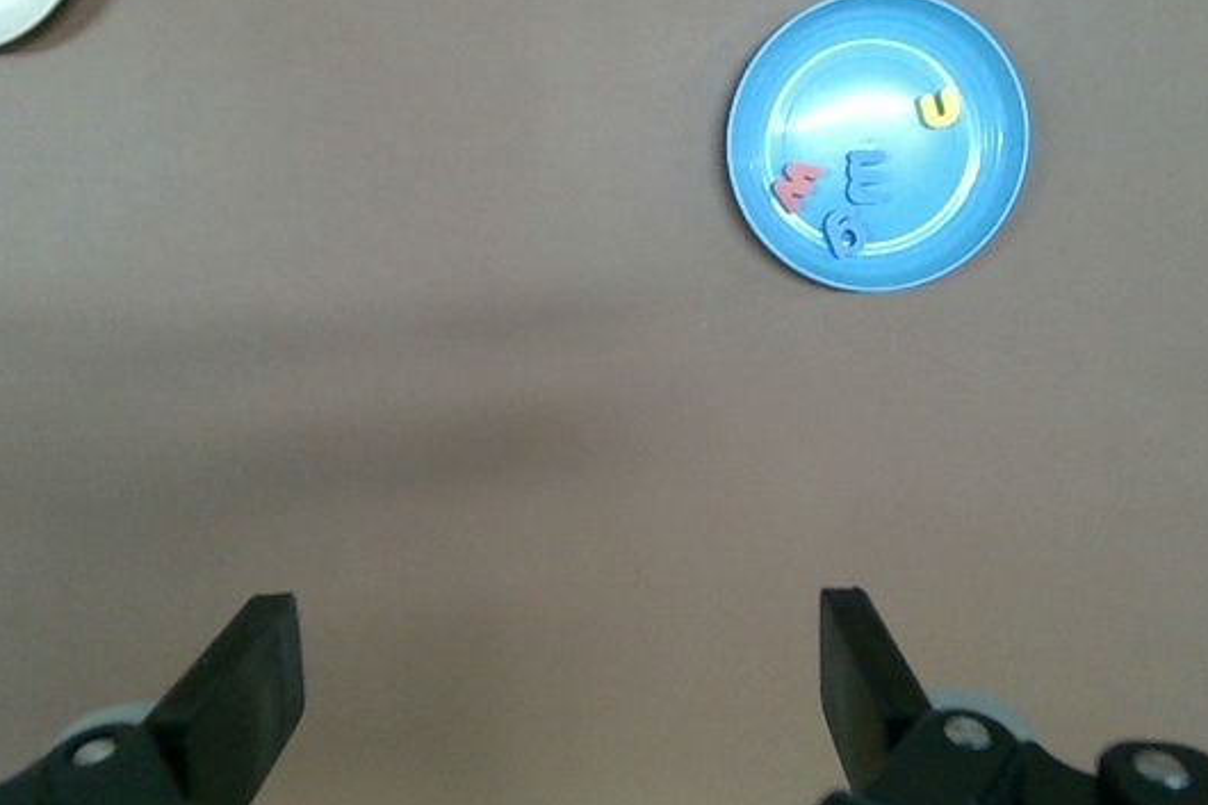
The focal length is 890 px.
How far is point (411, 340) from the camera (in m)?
0.635
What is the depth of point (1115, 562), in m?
0.628
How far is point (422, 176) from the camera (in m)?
0.621
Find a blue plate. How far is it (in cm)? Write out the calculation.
Location: (876, 128)
Opposite edges: (728, 140), (1026, 140)
Size in the image = 1026 - 728 = 298 px
True size ~ 19.6 cm
Distance from the camera = focal length * true size / size in the image = 890 * 19.6 / 298 = 58.5 cm
